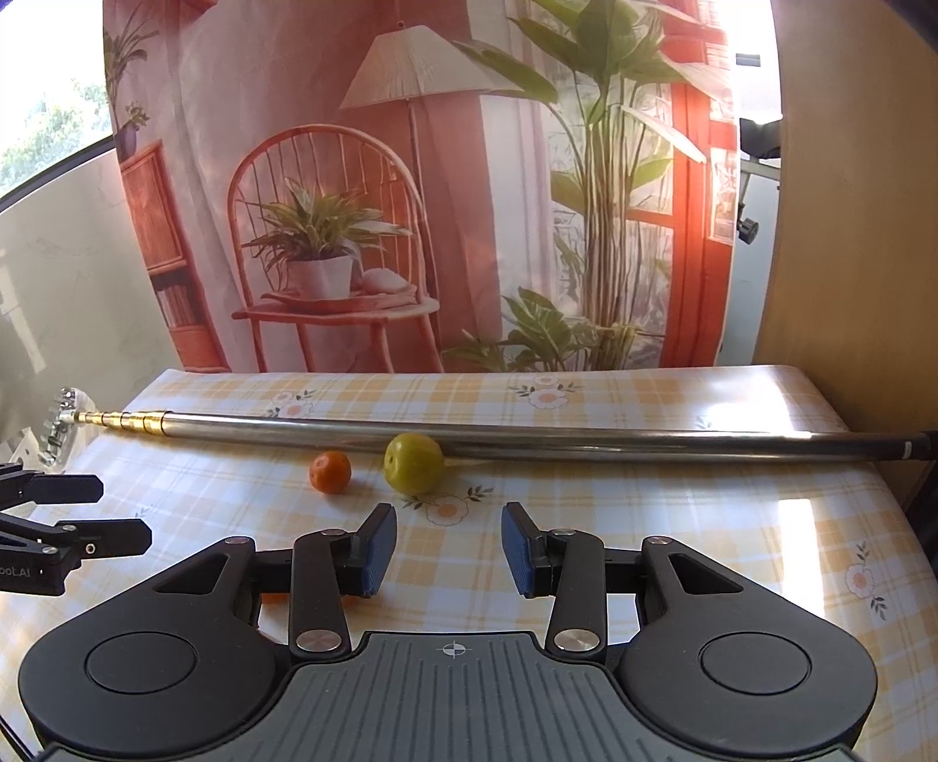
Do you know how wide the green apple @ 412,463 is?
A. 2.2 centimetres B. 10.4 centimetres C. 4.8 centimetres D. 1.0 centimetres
C.
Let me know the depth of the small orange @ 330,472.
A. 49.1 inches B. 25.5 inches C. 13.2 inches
C.
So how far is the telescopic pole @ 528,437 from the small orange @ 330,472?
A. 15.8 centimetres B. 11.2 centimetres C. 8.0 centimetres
A.
